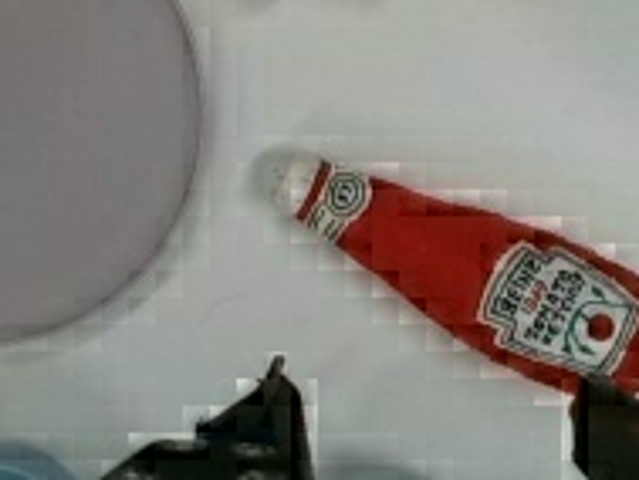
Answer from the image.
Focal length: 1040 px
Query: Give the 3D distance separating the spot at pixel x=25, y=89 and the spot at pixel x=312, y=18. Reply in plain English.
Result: distance from the spot at pixel x=25, y=89 to the spot at pixel x=312, y=18 is roughly 159mm
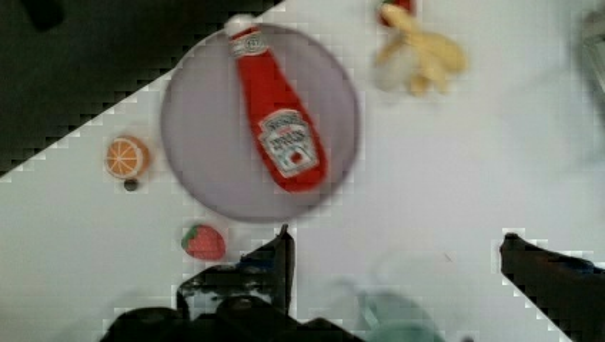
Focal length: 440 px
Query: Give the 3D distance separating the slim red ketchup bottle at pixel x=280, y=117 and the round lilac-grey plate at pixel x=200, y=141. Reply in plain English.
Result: distance from the slim red ketchup bottle at pixel x=280, y=117 to the round lilac-grey plate at pixel x=200, y=141 is roughly 114mm
